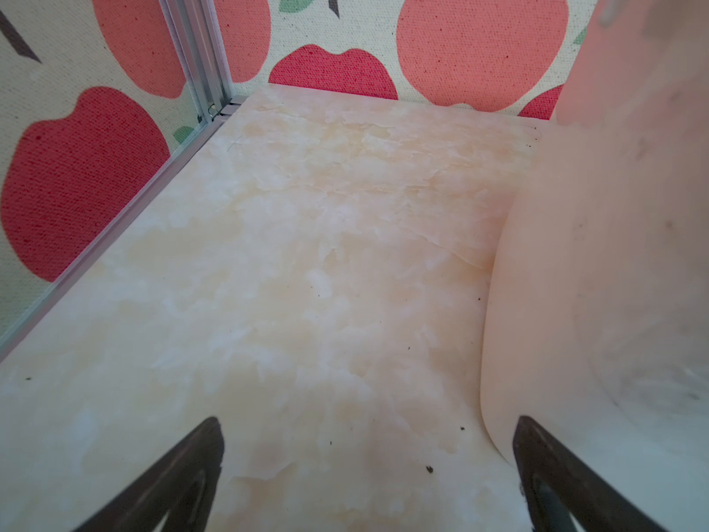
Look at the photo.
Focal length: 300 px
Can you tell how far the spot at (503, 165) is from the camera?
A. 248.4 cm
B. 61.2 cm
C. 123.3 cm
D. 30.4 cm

D

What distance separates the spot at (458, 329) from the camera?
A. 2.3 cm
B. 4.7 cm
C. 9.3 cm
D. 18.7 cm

D

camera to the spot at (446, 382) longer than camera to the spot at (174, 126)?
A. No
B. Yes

A

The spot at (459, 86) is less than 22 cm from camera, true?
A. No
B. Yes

A

